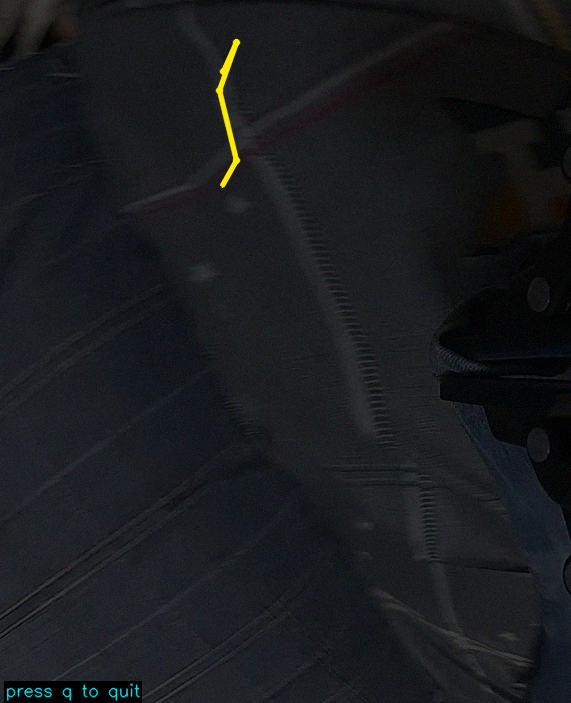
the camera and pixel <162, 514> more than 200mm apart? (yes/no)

Yes

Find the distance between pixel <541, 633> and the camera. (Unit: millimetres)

247mm

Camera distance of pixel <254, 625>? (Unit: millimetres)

377mm

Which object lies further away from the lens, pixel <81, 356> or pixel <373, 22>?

Pixel <81, 356>

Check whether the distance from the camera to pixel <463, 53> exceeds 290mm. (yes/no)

No

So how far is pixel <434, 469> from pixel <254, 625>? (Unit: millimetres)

269mm

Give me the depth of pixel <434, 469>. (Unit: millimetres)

255mm

